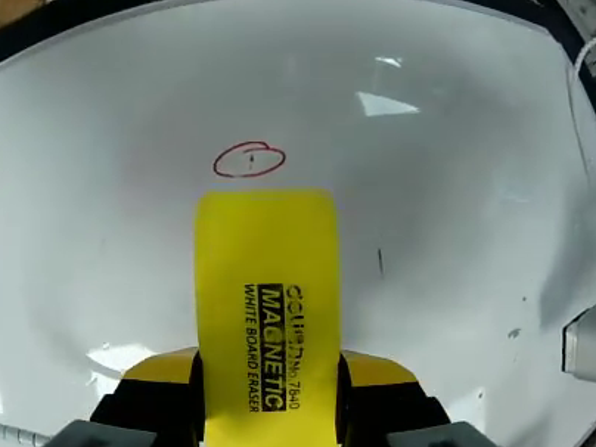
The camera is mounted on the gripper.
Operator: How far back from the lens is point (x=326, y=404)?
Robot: 0.088 meters
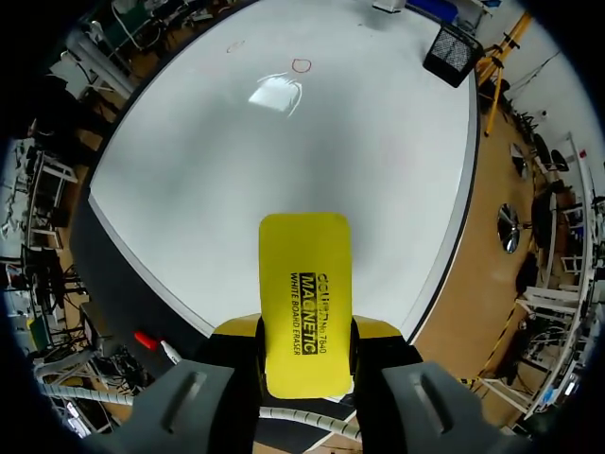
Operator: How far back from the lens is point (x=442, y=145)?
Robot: 0.191 meters
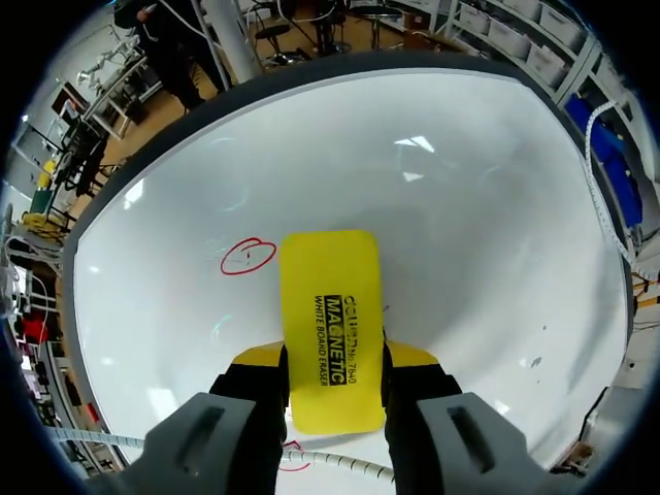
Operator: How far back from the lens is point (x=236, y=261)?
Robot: 0.139 meters
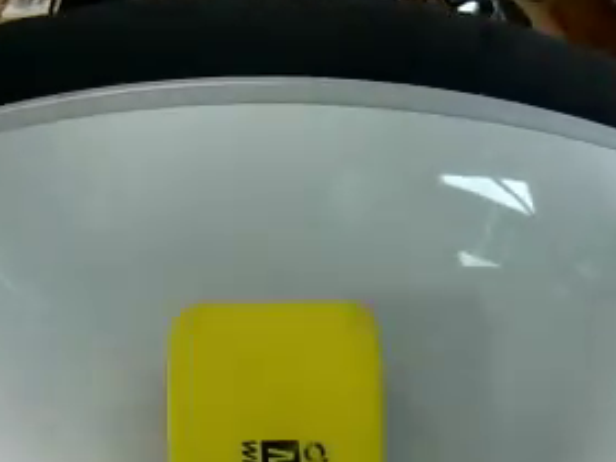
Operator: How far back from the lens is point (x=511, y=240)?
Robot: 0.160 meters
